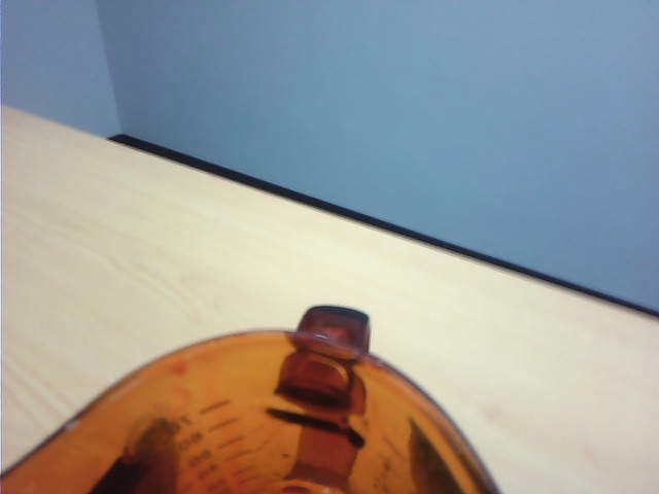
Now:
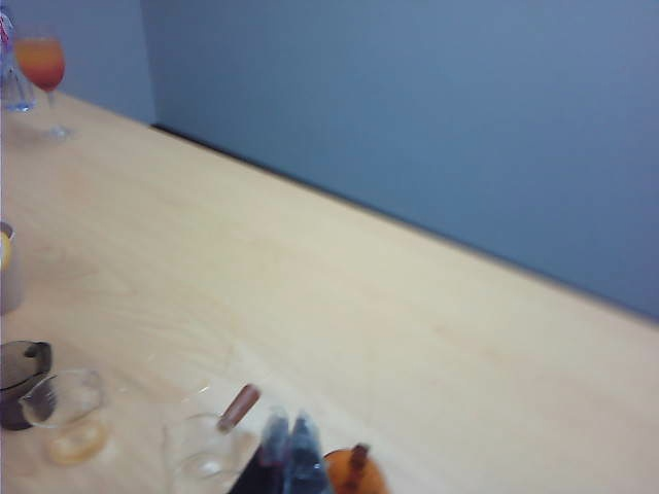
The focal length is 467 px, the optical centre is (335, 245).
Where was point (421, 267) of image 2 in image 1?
[446, 302]
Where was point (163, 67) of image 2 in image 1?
[123, 68]
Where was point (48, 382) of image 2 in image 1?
out of view
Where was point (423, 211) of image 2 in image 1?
[423, 212]
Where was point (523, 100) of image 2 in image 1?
[534, 75]
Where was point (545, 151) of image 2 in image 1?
[562, 135]
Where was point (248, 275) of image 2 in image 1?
[170, 337]
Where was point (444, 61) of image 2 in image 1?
[438, 36]
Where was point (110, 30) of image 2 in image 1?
[61, 29]
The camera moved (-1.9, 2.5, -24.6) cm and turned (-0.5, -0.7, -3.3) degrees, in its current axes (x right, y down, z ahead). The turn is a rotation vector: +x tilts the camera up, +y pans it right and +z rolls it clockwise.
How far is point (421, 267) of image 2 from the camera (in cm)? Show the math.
Match in image 1: (446, 302)
Lens distortion: small
Corrected for the turn = (446, 302) rotated by (0.5, 0.7, 3.3) degrees = (449, 304)
Shift in y = 304 - 267 = 37 px
Pixels from centre = 304 - 245 = 59 px
Depth = (focal length * move down - pixels from centre * move ahead) / shift = (467 * 2.5 - 59 * (-24.6)) / 37 = (1167.5 - (-1451.4)) / 37 = 2618.9 / 37 = 70.8 cm
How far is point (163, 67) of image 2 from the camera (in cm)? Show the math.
Match in image 1: (123, 68)
Lens distortion: small
Corrected for the turn = (123, 68) rotated by (0.5, 0.7, 3.3) degrees = (140, 53)
Shift in x = 140 - 163 = -23 px
Pixels from centre = 140 - 335 = -195 px
Depth = (focal length * move right - pixels from centre * move ahead) / shift = (467 * (-1.9) - (-195) * (-24.6)) / (-23) = (-887.3 - 4797) / (-23) = -5684.3 / (-23) = 247.1 cm
